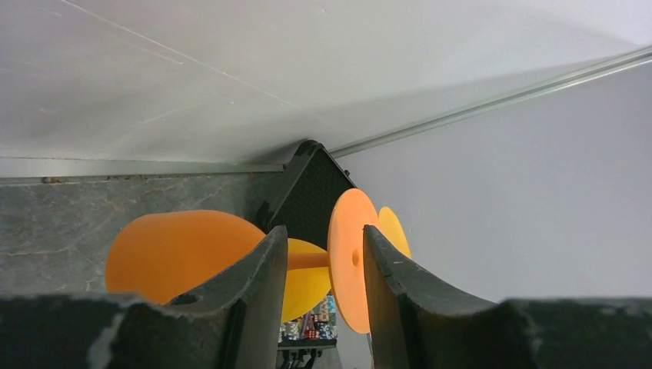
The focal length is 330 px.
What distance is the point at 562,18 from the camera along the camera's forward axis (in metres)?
0.386

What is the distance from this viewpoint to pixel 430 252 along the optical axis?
35.80 inches

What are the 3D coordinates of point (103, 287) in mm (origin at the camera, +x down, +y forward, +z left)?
(118, 380, 263)

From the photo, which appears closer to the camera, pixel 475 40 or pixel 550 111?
pixel 475 40

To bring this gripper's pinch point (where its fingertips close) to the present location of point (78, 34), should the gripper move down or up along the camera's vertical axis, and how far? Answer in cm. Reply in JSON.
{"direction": "up", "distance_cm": 10.7}

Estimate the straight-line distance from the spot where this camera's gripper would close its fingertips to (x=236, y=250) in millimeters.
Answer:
81

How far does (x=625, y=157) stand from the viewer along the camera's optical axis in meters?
0.769

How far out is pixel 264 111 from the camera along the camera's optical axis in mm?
441

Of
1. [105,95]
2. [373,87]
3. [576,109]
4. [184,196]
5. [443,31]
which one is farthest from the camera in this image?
[576,109]

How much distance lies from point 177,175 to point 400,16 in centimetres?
42.3

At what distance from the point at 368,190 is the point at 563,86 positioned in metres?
0.545

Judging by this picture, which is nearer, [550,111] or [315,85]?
[315,85]

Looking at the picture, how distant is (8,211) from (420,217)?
0.818 meters

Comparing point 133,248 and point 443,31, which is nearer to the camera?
point 133,248

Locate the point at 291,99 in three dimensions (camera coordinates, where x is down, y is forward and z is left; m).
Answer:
(-0.109, 0.419, 0.050)

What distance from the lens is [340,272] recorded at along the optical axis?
152mm

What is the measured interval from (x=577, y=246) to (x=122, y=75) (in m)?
0.969

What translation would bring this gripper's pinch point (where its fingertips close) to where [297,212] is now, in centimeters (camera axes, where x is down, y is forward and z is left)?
(3.9, 56.7, 7.0)

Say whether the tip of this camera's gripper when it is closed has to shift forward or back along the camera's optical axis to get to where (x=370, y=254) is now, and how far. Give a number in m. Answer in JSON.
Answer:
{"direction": "back", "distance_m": 0.043}

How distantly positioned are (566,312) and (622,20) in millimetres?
652

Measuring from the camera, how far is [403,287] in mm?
76

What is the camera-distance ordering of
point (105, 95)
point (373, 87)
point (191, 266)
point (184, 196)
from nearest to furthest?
point (191, 266), point (105, 95), point (373, 87), point (184, 196)

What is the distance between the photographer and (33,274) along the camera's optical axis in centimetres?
32.2

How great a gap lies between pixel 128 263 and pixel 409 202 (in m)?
0.793

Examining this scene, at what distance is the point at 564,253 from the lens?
0.814 metres

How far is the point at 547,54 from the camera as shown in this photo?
0.555 meters

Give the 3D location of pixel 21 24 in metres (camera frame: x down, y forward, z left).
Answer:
(-0.086, 0.177, 0.166)
